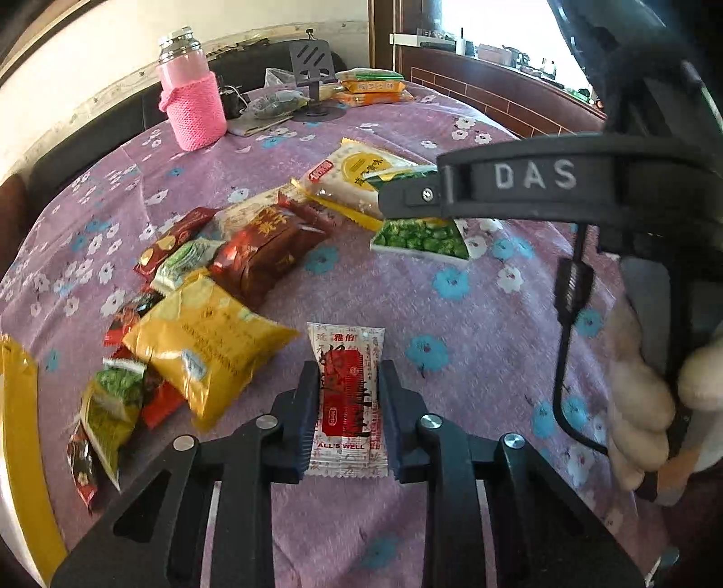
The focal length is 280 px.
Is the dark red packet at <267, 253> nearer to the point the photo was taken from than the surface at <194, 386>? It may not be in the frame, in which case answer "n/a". no
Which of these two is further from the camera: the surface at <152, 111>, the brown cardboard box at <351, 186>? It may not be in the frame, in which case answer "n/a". n/a
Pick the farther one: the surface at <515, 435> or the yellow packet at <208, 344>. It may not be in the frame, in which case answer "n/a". The yellow packet at <208, 344> sits farther back.
